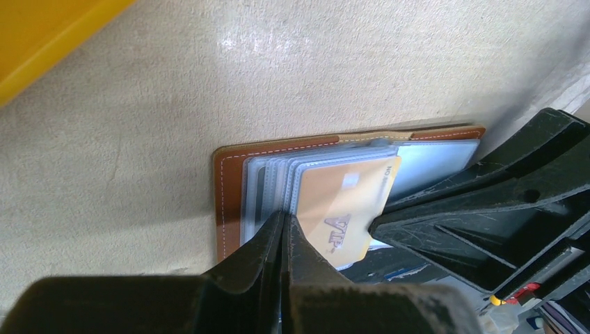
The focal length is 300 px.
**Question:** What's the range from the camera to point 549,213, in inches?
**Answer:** about 6.0 inches

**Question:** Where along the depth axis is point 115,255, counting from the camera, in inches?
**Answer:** about 5.3 inches

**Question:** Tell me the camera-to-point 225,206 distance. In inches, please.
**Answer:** about 5.3 inches

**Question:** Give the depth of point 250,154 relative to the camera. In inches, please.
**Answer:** about 4.9 inches

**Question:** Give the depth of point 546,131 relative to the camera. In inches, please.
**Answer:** about 6.4 inches

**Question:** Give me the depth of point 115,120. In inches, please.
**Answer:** about 3.8 inches

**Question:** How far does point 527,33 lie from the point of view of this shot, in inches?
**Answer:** about 5.9 inches

